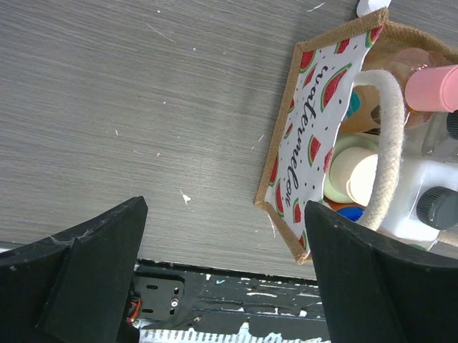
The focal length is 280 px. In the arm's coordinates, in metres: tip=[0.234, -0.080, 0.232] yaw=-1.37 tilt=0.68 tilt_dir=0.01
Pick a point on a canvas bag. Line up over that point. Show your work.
Canvas bag: pixel (293, 174)
Going straight down, the gripper lands at: (199, 148)
Offset right in the image ≈ 0.092 m
Offset up in the image ≈ -0.016 m
Image right, in the arm's axes = (cos(yaw), sin(yaw)) = (cos(-1.37), sin(-1.37)) = (0.199, -0.980)
Image up, in the arm's axes = (-sin(yaw), cos(yaw)) = (0.980, 0.199)
Move = offset right · image right + offset up · image up = 0.092 · (0.199, -0.980) + (-0.016) · (0.980, 0.199) = (0.003, -0.093) m
New position = tip + move = (0.234, -0.080) + (0.003, -0.093) = (0.237, -0.173) m
Distance to move = √(0.003² + (-0.093)²) = 0.093 m
Already lined up (within 0.02 m)? 0.093 ≥ 0.02, so no
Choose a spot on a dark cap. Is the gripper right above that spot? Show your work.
Dark cap: pixel (438, 205)
Going straight down, the gripper lands at: (199, 148)
Offset right in the image ≈ 0.184 m
Offset up in the image ≈ -0.024 m
Image right, in the arm's axes = (cos(yaw), sin(yaw)) = (cos(-1.37), sin(-1.37)) = (0.199, -0.980)
Image up, in the arm's axes = (-sin(yaw), cos(yaw)) = (0.980, 0.199)
Move = offset right · image right + offset up · image up = 0.184 · (0.199, -0.980) + (-0.024) · (0.980, 0.199) = (0.013, -0.185) m
New position = tip + move = (0.234, -0.080) + (0.013, -0.185) = (0.247, -0.265) m
Distance to move = √(0.013² + (-0.185)²) = 0.185 m
Lined up (within 0.02 m)? 0.185 ≥ 0.02, so no
